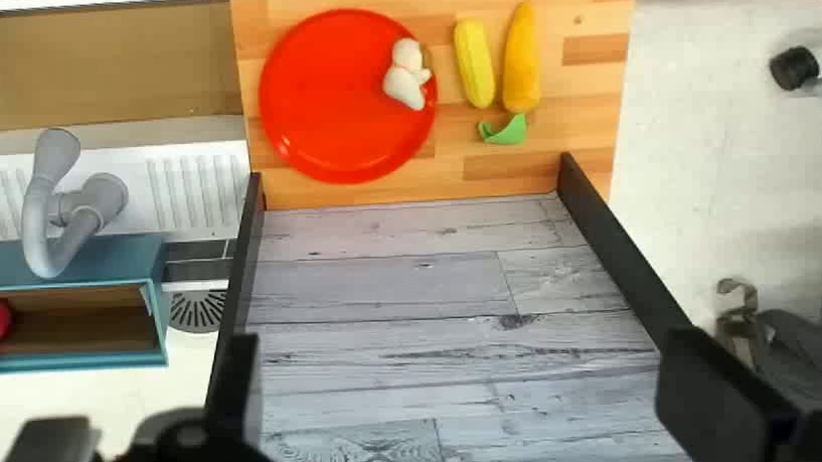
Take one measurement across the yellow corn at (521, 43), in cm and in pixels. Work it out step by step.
True span ~ 10.1 cm
Edges: (521, 3), (521, 112)
Span in pixels = 112 - 3 = 109 px
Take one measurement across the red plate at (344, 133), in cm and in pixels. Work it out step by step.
True span ~ 17.5 cm
Edges: (260, 96), (436, 96)
Span in pixels = 436 - 260 = 176 px
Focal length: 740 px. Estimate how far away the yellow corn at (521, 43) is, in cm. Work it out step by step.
Distance = focal length * true span / span in pixels = 740 * 10.1 / 109 = 68.6 cm
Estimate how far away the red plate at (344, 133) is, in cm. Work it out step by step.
Distance = focal length * true span / span in pixels = 740 * 17.5 / 176 = 73.6 cm
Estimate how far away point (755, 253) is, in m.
1.42
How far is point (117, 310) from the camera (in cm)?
79.4
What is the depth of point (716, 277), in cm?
144.9
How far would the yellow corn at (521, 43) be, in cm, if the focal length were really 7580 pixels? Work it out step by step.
Distance = focal length * true span / span in pixels = 7580 * 10.1 / 109 = 702.4 cm
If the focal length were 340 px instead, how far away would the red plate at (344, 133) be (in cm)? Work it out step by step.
Distance = focal length * true span / span in pixels = 340 * 17.5 / 176 = 33.8 cm
